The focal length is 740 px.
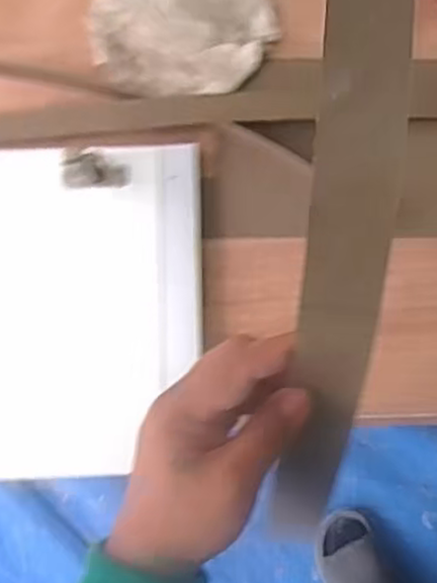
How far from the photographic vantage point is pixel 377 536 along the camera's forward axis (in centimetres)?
123.2

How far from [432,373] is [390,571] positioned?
2.144 ft

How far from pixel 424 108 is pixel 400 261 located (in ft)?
0.499

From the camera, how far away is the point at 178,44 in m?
0.785

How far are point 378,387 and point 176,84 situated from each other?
367mm

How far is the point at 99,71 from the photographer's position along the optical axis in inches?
31.45

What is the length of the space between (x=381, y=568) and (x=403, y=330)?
0.677 meters

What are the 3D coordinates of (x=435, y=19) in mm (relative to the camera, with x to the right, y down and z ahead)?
(242, -299, 826)

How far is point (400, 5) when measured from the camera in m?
0.339

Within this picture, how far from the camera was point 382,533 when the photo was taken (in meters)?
1.231

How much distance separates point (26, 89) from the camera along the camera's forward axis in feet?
2.693

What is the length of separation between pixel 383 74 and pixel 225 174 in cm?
44.7

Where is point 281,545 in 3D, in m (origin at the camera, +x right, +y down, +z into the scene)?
(0.110, 0.441, 1.239)

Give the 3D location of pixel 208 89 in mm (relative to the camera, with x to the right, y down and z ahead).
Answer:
(-6, -202, 780)

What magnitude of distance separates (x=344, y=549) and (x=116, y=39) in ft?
2.868

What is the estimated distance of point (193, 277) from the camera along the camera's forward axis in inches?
28.82

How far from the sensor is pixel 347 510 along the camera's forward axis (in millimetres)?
1232

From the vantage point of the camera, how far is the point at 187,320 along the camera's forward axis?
0.718 m
